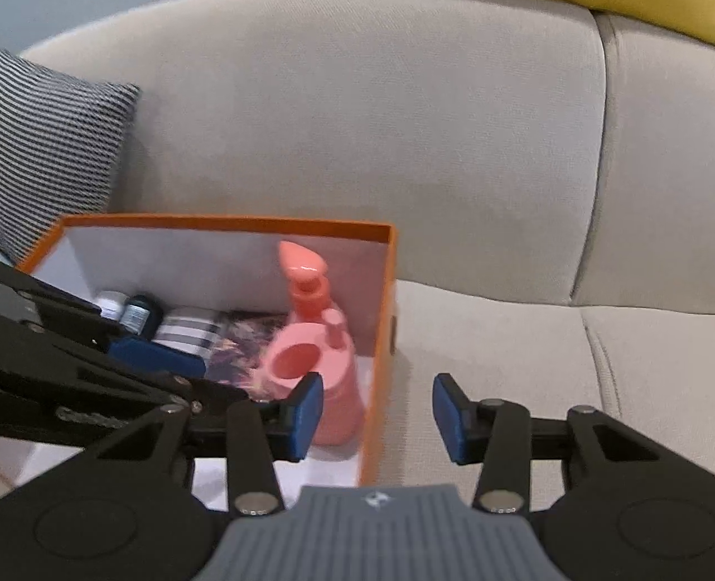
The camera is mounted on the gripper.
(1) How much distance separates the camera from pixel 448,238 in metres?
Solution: 0.39
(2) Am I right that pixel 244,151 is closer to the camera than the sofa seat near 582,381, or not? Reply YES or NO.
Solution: NO
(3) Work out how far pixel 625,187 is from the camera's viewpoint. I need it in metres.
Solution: 0.33
